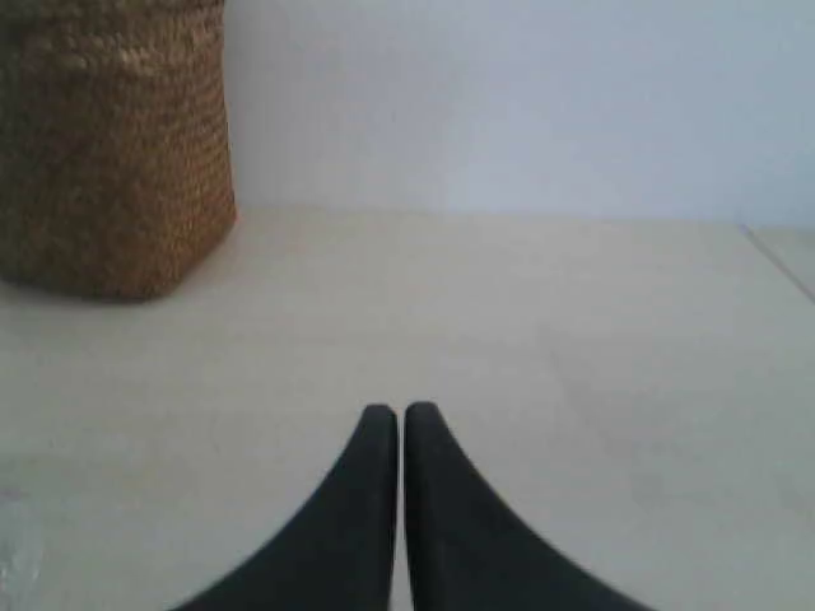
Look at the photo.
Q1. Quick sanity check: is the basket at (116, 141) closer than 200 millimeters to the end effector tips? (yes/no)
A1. no

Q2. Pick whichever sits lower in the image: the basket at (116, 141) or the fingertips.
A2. the fingertips

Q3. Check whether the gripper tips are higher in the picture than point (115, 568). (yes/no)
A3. yes

